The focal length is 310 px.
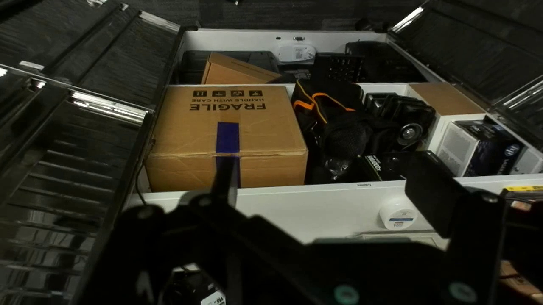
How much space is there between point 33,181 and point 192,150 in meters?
0.245

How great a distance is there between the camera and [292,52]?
1199mm

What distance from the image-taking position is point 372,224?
628 mm

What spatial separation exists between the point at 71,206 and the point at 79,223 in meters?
0.032

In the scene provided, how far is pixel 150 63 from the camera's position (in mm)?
781

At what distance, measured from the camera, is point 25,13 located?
0.749m

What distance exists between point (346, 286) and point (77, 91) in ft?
2.116

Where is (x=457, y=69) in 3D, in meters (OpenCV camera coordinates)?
(0.552, -0.251, 0.928)

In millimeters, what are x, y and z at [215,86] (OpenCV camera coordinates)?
(-148, -174, 809)

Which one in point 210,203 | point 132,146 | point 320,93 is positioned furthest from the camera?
point 320,93

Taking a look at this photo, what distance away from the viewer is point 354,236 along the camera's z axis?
0.646 meters

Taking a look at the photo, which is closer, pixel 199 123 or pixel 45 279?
pixel 45 279

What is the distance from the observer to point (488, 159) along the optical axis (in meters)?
0.753

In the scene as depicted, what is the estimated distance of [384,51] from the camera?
114.9cm

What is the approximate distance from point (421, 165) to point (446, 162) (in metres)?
0.764

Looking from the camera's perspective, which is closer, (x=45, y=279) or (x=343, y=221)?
(x=45, y=279)

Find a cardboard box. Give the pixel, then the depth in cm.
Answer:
(229,135), 64.0 cm

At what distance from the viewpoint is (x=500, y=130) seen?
76.6 cm
